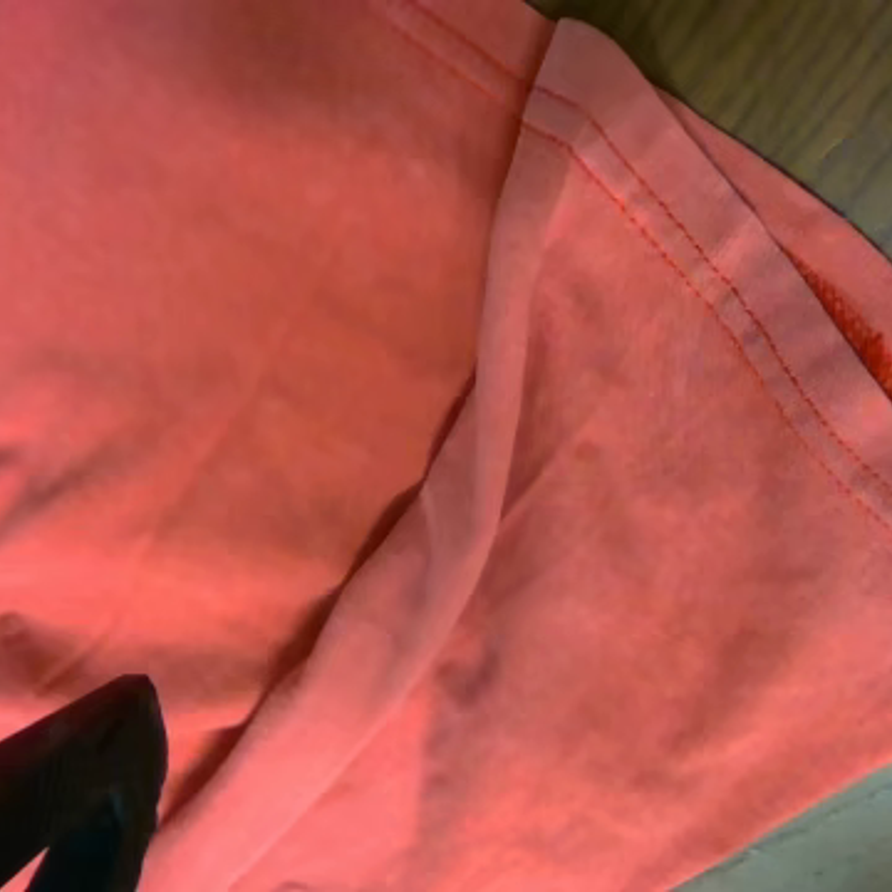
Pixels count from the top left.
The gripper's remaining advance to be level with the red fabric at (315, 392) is 11.1 centimeters.
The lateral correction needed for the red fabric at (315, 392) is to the left.
